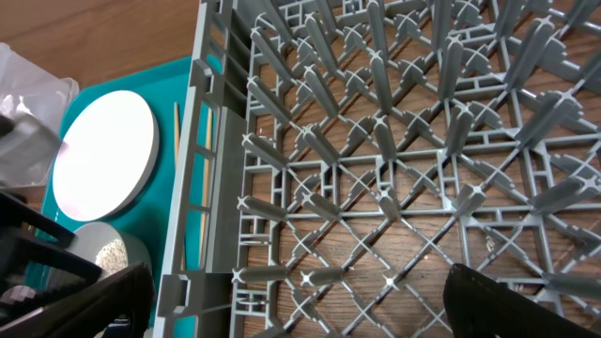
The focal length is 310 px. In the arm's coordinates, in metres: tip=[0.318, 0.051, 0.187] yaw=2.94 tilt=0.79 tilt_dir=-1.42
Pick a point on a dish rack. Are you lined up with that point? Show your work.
Dish rack: pixel (221, 169)
Spot straight below the gripper: (371, 269)
Offset right in the image ≈ -0.127 m
Offset up in the image ≈ 0.089 m
Image right, in the arm's axes = (cos(yaw), sin(yaw)) = (cos(2.94), sin(2.94)) = (-0.980, 0.200)
Image up, in the arm's axes = (-sin(yaw), cos(yaw)) = (-0.200, -0.980)
Move = offset right × image right + offset up × image up = -0.127 × (-0.980, 0.200) + 0.089 × (-0.200, -0.980) = (0.107, -0.113) m
New position = tip + move = (0.318, 0.051) + (0.107, -0.113) = (0.425, -0.062) m
Length of the move = √(0.107² + (-0.113)²) = 0.156 m
Lined up (within 0.02 m)? 0.156 ≥ 0.02, so no
